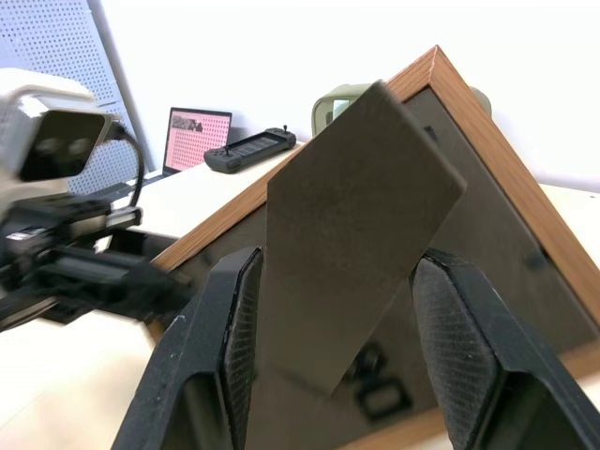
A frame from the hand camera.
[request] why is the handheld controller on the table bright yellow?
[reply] It isn't yellow, the controller on the table is black.
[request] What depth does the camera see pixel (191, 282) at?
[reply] 179 millimeters
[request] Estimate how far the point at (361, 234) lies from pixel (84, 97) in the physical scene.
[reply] 156 millimeters
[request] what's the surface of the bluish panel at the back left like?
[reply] It's covered in a regular grid of small holes, like pegboard.
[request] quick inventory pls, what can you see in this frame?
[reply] A dark flat panel between two gripper fingers, a wood-framed dark board, another robot arm, a laptop, a black handheld controller and a green case-like object.
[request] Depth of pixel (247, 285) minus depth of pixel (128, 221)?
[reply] -134 millimeters
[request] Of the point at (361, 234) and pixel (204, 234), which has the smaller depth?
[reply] The point at (361, 234)
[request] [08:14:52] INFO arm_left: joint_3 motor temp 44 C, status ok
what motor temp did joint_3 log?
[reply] 44 C
